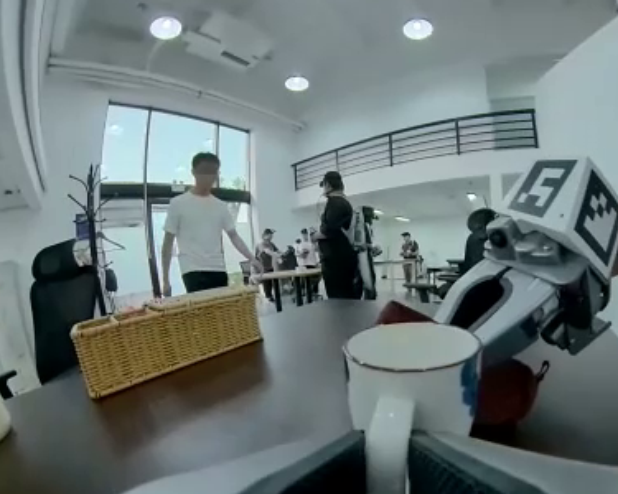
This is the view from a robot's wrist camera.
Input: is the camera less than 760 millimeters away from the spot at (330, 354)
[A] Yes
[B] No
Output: A
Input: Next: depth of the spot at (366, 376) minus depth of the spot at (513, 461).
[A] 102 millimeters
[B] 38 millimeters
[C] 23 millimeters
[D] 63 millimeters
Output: D
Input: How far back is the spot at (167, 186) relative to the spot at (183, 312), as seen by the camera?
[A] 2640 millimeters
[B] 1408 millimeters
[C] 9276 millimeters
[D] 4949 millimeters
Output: D
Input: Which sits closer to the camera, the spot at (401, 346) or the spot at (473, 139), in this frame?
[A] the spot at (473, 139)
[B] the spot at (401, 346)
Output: B
